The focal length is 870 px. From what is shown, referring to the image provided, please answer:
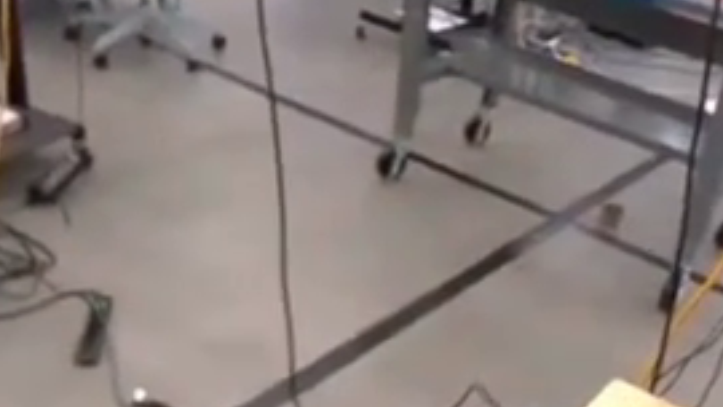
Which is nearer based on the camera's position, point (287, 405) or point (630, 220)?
point (287, 405)

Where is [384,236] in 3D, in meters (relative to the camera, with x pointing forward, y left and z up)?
(2.898, -0.083, -0.114)

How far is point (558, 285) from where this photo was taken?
8.919 feet

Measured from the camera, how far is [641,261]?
2.888 metres

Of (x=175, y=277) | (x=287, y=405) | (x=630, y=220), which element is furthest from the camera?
(x=630, y=220)

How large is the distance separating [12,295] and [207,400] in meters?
0.679

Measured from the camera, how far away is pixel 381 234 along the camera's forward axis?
2915 millimetres

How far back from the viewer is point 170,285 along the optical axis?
2554mm

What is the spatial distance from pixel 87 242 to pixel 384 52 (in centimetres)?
216.7

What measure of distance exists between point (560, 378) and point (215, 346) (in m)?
0.921

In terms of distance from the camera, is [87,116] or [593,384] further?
[87,116]

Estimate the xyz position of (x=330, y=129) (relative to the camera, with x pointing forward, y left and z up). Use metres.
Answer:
(3.665, 0.111, 0.292)

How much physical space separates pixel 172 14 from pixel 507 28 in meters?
1.812

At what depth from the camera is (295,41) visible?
4.465 m

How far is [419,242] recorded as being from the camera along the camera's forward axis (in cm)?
287.9

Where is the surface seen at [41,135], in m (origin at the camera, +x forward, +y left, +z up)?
(3.103, 1.046, 0.214)

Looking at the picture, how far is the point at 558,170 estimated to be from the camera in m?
3.468

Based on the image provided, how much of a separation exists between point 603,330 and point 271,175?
1.354 metres

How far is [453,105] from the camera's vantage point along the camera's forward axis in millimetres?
3952

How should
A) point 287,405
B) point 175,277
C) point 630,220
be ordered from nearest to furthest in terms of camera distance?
point 287,405, point 175,277, point 630,220

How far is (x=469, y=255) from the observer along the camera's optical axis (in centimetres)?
283.0

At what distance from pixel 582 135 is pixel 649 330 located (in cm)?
146.3
